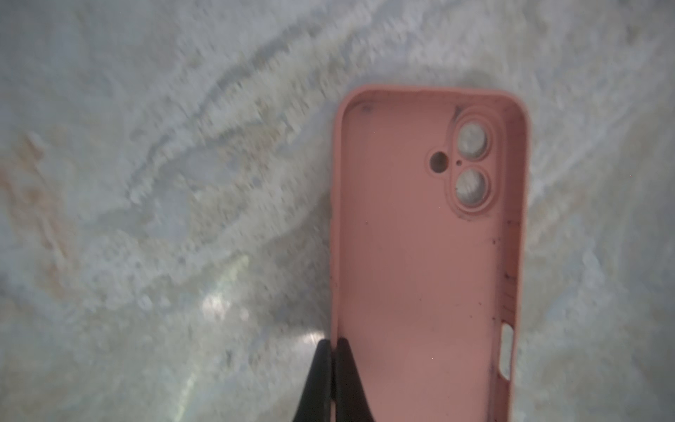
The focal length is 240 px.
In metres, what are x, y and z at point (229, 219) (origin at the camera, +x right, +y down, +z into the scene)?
(-0.041, 0.001, 0.094)

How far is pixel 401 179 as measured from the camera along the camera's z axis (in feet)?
0.306

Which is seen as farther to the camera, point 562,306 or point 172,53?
point 562,306

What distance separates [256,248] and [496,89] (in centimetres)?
11.4

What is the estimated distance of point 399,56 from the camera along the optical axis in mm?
90

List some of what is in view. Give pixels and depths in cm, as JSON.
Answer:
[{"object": "table", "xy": [146, 182], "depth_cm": 8.9}, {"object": "phone case", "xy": [420, 256], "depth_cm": 9.8}]

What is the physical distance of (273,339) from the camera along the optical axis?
0.343ft

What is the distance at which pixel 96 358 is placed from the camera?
9.8 centimetres

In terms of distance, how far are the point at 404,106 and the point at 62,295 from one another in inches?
5.92

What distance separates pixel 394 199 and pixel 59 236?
0.128m

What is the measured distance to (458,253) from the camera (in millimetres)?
100

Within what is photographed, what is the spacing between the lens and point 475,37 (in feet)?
0.299

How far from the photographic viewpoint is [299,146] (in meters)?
0.092

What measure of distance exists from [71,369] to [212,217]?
0.086m

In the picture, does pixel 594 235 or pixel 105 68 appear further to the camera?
pixel 594 235

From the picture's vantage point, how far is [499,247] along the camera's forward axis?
101 mm

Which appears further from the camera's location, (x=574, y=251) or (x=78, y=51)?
(x=574, y=251)

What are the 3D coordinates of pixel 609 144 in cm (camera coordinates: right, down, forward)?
(12.3, -3.0, 10.4)
